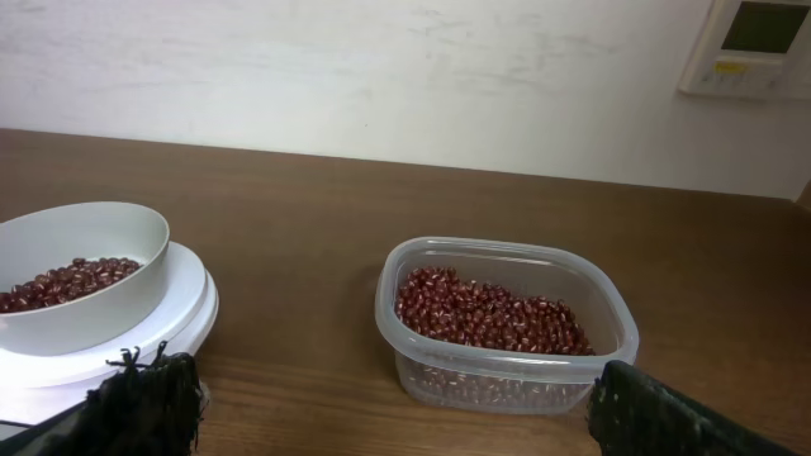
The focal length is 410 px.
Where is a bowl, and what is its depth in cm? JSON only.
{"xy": [458, 375], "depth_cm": 24.6}
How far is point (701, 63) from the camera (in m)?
0.522
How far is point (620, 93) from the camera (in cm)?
55.7
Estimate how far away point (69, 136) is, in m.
0.619
